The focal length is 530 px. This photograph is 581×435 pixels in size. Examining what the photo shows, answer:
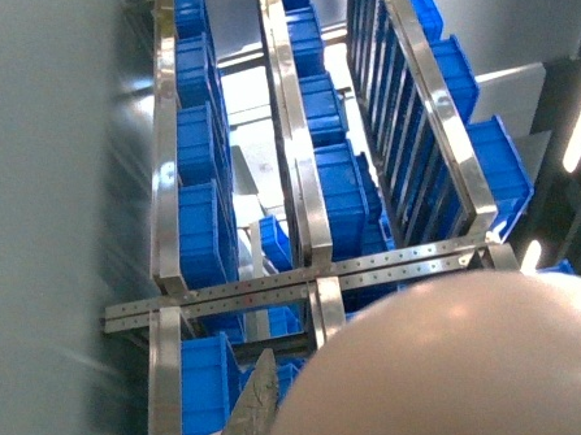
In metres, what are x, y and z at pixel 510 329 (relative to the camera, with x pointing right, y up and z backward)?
(0.030, -0.015, -0.071)

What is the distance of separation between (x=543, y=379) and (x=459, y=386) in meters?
0.010

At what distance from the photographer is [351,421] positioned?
0.070 metres

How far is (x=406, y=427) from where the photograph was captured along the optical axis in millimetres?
67

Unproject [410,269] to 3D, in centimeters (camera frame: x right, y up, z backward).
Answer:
(41.1, -18.2, -182.5)

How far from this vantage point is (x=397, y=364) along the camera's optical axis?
73 millimetres

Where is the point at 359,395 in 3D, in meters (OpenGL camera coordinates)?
(0.009, -0.025, -0.072)

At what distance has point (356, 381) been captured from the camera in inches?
2.90

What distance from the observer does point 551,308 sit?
73mm

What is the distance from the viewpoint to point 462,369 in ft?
0.227

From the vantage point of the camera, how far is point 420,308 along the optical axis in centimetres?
7.9

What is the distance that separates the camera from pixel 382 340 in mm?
76

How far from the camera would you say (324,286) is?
5.623 ft
